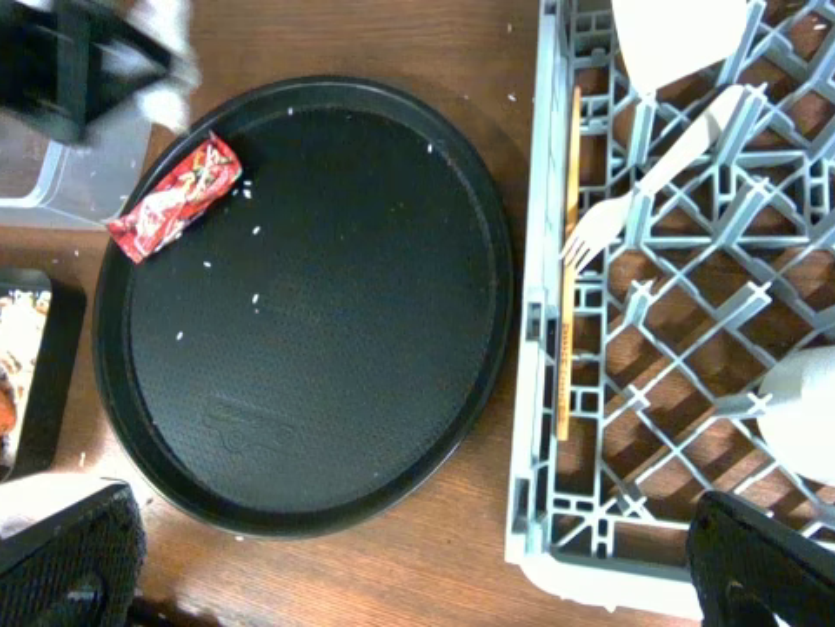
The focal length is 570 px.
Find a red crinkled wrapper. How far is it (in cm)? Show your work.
Location: (146, 229)
Endpoints: (122, 249), (232, 151)
Size in pixels = √((232 - 122)² + (249 - 151)²) = 147 px
True size ≈ 12.8 cm
Depth = focal length × true size / size in pixels = 570 × 12.8 / 147 = 49.6 cm
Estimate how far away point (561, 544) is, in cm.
34.1
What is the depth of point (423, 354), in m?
0.410
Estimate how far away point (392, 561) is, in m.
0.391
